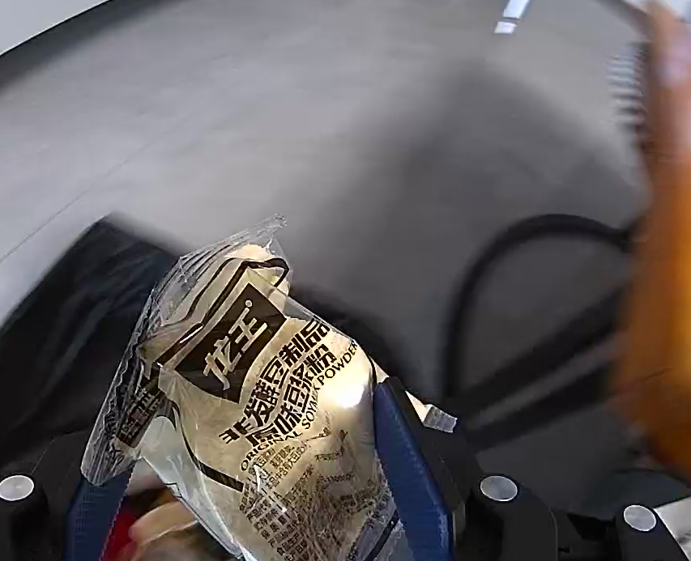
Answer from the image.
depth at point 99,231:
36.0 cm
estimated depth of the black trash bag at 72,322:
37.0 cm
point-to-point distance the cream soy milk powder packet at 258,403–the black trash bag at 72,322:
35.7 cm
sensor-to-point 533,129 distance:
102.6 cm
